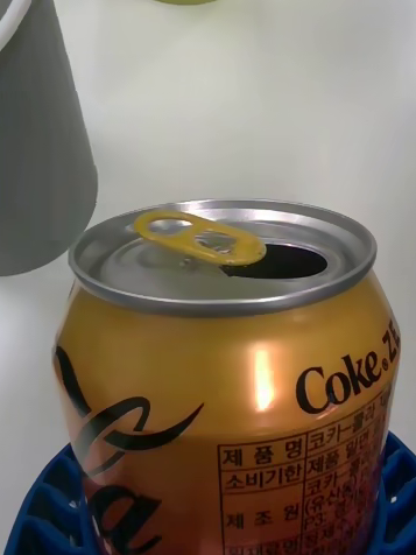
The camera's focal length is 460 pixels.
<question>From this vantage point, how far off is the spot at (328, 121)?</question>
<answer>44.6 cm.</answer>
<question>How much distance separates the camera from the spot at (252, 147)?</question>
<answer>43.6 cm.</answer>
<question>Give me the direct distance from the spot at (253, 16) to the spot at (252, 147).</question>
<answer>15.4 cm.</answer>
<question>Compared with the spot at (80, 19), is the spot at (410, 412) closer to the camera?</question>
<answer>Yes.</answer>
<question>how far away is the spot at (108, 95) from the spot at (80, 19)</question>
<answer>9.4 cm.</answer>
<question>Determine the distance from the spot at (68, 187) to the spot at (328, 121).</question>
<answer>26.4 cm.</answer>
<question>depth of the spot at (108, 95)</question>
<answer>44.7 cm.</answer>
